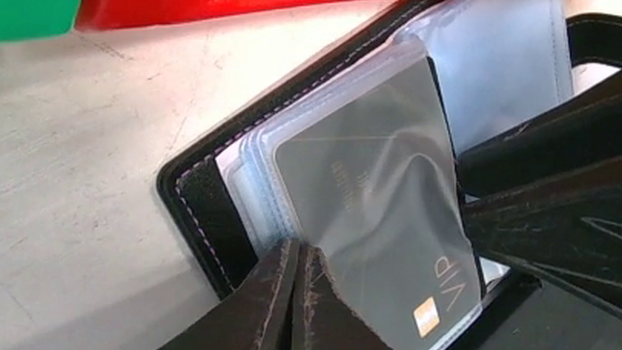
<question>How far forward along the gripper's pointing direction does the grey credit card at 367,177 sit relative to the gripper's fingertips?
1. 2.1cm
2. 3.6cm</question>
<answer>1</answer>
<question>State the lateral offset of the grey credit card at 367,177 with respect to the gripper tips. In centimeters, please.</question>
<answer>1.8cm right</answer>
